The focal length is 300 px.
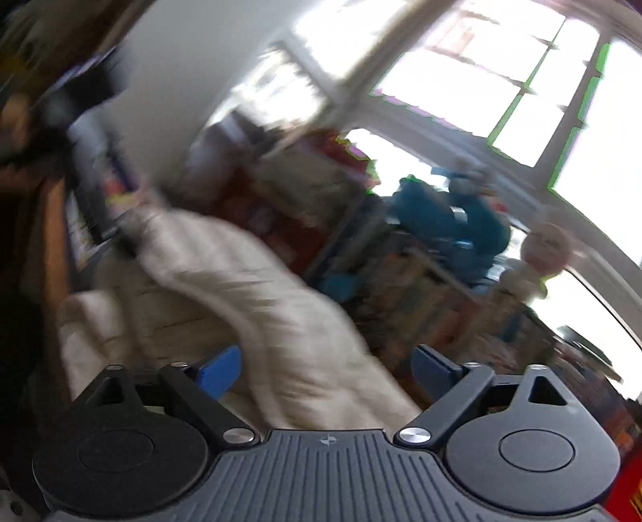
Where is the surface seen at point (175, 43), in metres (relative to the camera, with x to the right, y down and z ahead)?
(-0.340, -0.523, 0.447)

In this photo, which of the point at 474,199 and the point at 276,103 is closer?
the point at 474,199

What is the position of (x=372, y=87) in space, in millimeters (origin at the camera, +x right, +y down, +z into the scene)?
(156, -679, 902)

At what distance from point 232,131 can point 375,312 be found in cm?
60.8

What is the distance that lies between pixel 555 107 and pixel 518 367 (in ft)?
2.72

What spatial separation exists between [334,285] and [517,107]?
2.712ft

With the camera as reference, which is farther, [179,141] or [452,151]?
[452,151]

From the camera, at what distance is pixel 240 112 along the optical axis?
70.7 cm

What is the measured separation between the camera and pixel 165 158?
0.64 meters

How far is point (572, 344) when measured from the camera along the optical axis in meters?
0.50

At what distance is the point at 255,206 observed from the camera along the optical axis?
30.63 inches

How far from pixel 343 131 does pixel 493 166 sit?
1.698 ft

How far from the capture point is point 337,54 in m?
0.80

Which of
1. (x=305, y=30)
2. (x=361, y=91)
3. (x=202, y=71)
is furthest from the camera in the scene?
(x=361, y=91)

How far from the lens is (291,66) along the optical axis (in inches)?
28.62

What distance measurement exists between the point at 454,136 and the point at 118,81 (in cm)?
86.5

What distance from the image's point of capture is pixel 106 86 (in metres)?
0.14

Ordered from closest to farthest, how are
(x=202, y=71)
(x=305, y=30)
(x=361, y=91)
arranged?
1. (x=202, y=71)
2. (x=305, y=30)
3. (x=361, y=91)

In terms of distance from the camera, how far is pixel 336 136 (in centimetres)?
70.7

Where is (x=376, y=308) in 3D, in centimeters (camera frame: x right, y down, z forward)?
(10.8, 6.4, 66.9)

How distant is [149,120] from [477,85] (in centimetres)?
100.2

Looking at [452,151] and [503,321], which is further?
[452,151]

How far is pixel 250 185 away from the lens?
795 millimetres
